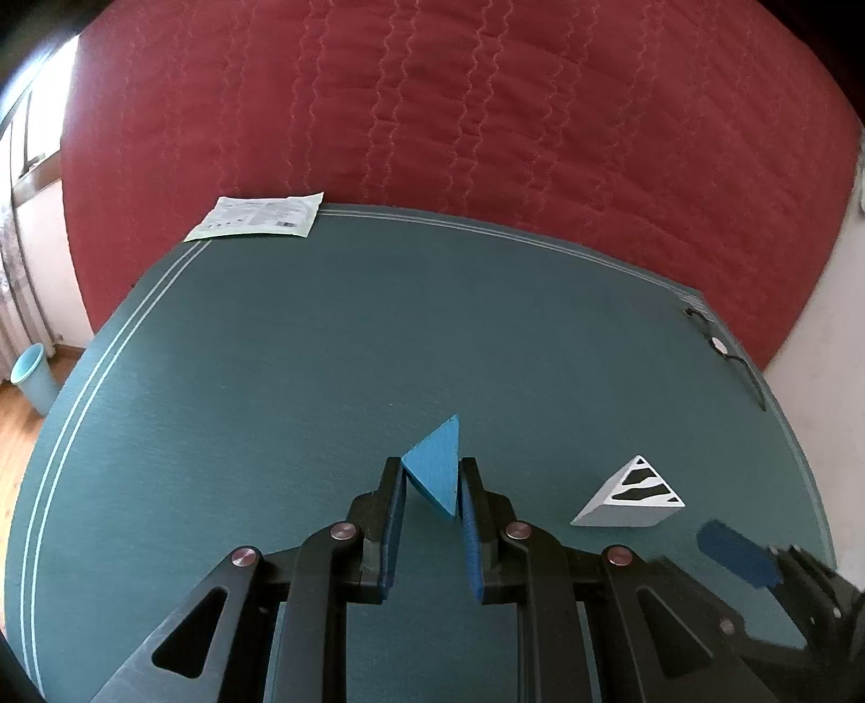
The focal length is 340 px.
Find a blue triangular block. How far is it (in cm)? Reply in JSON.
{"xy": [431, 462], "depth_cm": 10.8}
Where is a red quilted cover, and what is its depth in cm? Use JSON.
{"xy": [650, 135], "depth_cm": 27.8}
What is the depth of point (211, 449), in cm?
13.5
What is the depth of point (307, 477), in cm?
13.8
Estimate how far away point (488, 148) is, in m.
0.319
